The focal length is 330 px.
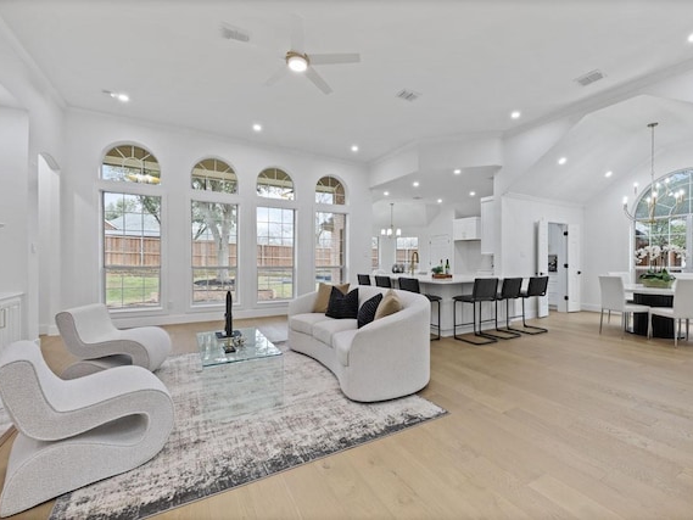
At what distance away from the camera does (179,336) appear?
5.15m

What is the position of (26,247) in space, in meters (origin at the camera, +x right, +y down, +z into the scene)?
(-3.73, -0.14, 4.07)

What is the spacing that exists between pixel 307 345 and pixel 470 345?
2339mm

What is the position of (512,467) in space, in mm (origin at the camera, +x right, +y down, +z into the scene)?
(982, 1221, 1894)

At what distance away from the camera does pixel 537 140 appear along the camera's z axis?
556 cm

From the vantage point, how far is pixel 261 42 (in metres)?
3.60

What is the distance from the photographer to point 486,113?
17.1 feet

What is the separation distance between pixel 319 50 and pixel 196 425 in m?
3.83

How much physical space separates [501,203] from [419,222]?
5.34m

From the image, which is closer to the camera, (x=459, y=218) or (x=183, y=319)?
(x=183, y=319)

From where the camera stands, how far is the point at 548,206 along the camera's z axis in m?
7.01

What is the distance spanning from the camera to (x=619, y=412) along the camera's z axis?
8.27 ft

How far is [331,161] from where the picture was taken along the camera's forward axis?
760cm

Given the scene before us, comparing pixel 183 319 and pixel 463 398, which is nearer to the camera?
pixel 463 398

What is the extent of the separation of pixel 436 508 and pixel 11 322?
463 cm

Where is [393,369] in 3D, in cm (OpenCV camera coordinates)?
(41, 93, 277)

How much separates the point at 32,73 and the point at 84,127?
134 cm

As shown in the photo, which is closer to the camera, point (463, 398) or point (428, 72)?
point (463, 398)

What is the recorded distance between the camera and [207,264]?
652 centimetres

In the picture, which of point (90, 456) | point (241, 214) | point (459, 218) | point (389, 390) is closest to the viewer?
point (90, 456)

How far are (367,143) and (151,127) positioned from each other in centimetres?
387

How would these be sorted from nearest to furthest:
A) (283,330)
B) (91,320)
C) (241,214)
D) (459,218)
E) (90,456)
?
(90,456)
(91,320)
(283,330)
(241,214)
(459,218)

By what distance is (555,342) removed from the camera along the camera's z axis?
4684 mm
